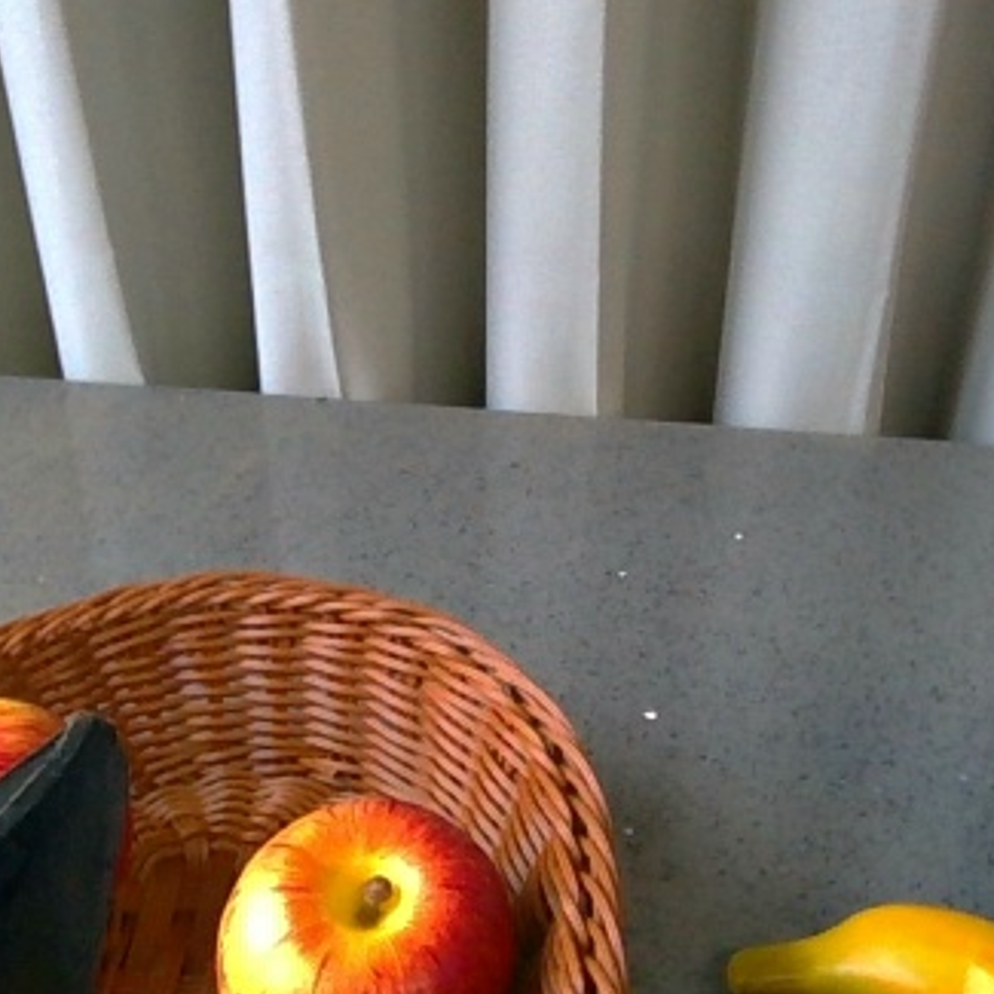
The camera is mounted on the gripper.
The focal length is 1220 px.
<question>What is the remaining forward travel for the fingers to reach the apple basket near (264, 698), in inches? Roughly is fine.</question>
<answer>10</answer>
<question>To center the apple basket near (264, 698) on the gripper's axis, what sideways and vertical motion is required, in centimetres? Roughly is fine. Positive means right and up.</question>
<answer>[-9, -20]</answer>
